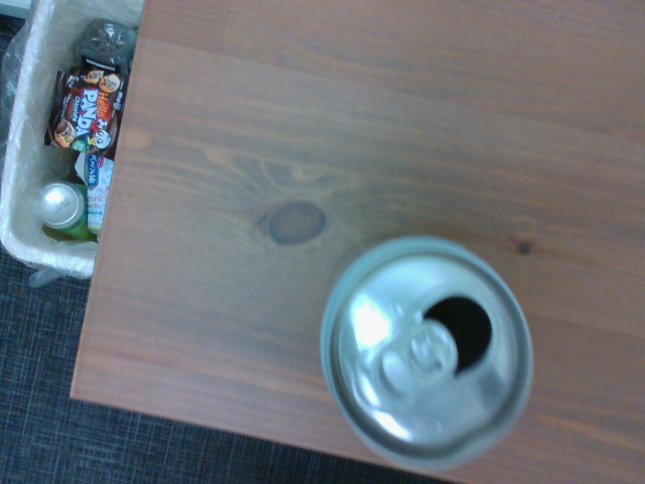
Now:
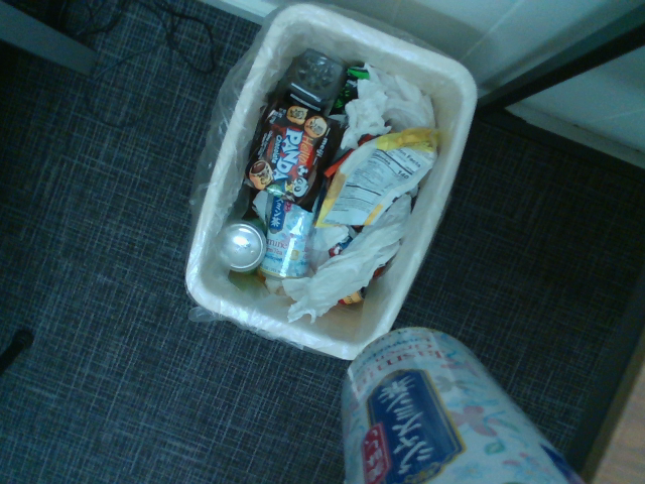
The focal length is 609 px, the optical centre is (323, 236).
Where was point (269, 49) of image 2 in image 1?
[43, 16]
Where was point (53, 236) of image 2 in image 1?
out of view
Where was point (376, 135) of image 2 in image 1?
hidden
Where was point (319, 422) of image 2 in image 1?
hidden
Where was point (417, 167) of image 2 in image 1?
hidden
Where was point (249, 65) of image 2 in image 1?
[28, 33]
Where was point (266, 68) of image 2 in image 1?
[44, 33]
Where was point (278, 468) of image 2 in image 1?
[195, 454]
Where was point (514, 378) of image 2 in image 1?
hidden
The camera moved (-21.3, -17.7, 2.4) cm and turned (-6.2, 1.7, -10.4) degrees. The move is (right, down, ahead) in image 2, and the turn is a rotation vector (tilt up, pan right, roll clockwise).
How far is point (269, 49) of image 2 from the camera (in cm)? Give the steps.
In image 1: (43, 16)
Lens distortion: small
Corrected for the turn = (43, 16) rotated by (6.2, -1.7, 10.4) degrees = (59, -118)
Parallax in x = 59 - 269 = -210 px
Pixels from centre = 59 - 323 = -264 px
Depth = (focal length * move right - pixels from centre * move ahead) / parallax = (609 * (-21.3) - (-264) * 2.4) / (-210) = (-12971.7 - (-633.6)) / (-210) = -12338.1 / (-210) = 58.8 cm
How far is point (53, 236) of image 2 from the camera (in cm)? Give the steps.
In image 1: out of view, so can't triangulate
Depth: about 95.4 cm
